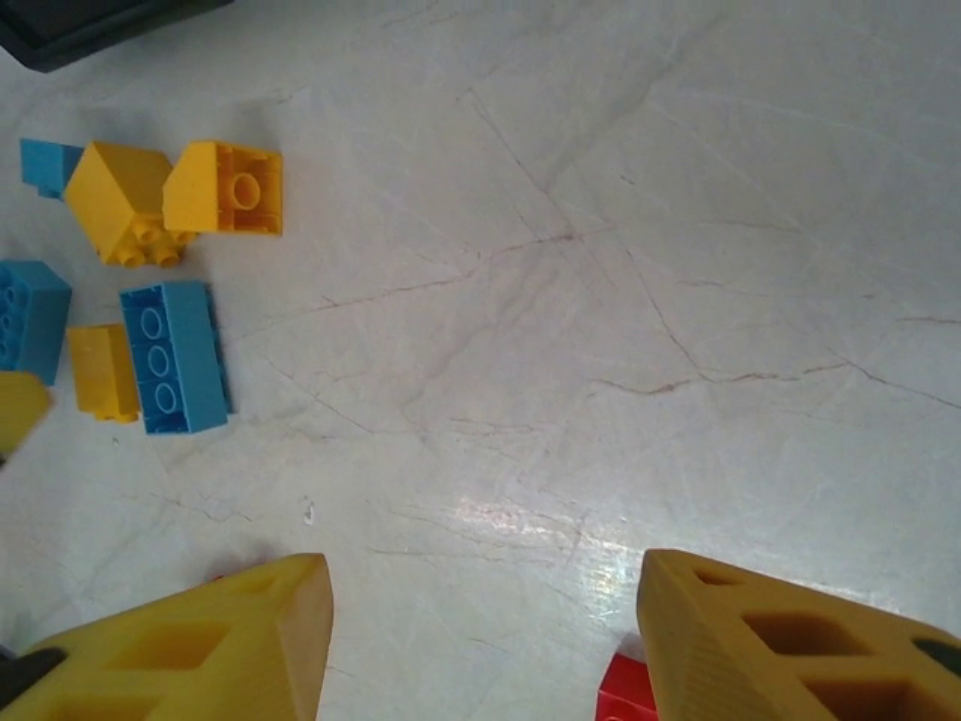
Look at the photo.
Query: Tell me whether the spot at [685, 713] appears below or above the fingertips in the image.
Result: Below
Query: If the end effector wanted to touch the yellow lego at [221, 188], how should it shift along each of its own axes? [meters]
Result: Left: 0.092 m, up: 0.036 m, forward: 0.147 m
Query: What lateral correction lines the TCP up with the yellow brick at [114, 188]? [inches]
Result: Left: 5.7 in
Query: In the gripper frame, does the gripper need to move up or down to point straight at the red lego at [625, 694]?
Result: Down
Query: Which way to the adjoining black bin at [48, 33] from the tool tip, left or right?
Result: Left
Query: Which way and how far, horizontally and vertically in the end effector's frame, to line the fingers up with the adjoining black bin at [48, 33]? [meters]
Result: Left: 0.172 m, up: 0.087 m
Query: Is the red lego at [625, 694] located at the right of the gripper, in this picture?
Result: Yes
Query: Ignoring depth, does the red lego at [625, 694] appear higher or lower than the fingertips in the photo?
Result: Lower
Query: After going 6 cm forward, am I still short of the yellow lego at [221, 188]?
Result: Yes
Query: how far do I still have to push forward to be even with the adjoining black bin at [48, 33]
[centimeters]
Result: 19.9 cm
